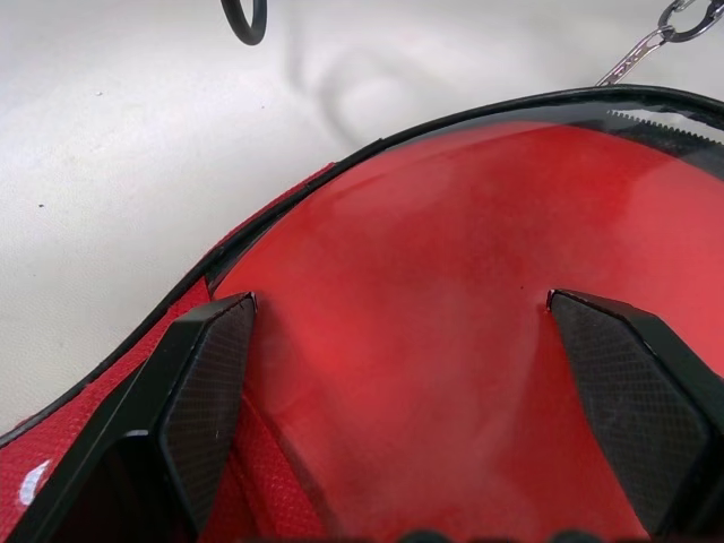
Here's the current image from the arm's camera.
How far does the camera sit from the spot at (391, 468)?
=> 8.7 cm
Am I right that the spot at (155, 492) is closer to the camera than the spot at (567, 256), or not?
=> yes
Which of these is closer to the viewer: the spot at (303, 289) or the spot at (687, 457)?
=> the spot at (687, 457)
